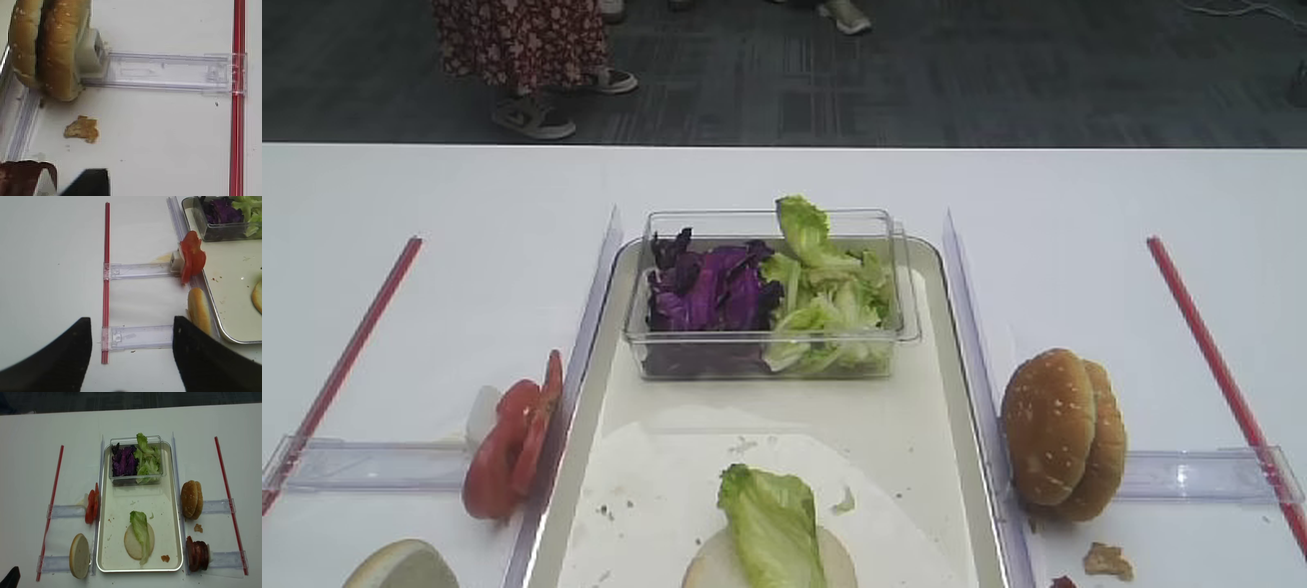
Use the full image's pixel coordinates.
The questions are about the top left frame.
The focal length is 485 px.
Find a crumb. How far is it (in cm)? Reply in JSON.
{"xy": [81, 129], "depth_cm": 37.2}
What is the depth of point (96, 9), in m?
0.443
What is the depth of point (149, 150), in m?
0.362
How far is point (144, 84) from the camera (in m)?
0.396
